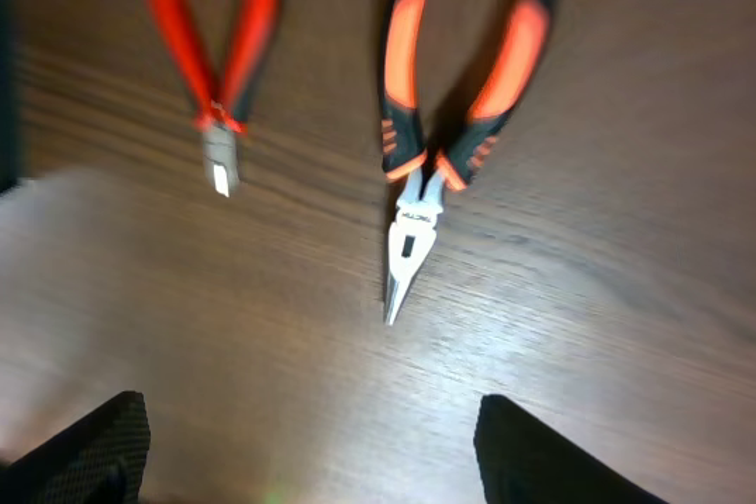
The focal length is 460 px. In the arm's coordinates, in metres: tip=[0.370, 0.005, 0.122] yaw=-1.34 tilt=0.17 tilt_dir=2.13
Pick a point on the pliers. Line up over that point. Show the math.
Pliers: at (458, 159)
Where the gripper would land: (357, 198)
Error right in the picture ≈ 0.038 m
Error up in the picture ≈ 0.025 m
Picture right, in the arm's axes = (cos(yaw), sin(yaw)) = (cos(-1.34), sin(-1.34)) = (0.229, -0.973)
Picture up, in the arm's axes = (-sin(yaw), cos(yaw)) = (0.973, 0.229)
Move = error right · picture right + error up · picture up = 0.038 · (0.229, -0.973) + 0.025 · (0.973, 0.229) = (0.033, -0.031) m
Target = tip + move = (0.370, 0.005) + (0.033, -0.031) = (0.403, -0.026) m
Distance to move = √(0.033² + (-0.031)²) = 0.045 m
Lined up already (within 0.02 m)? 0.045 ≥ 0.02, so no
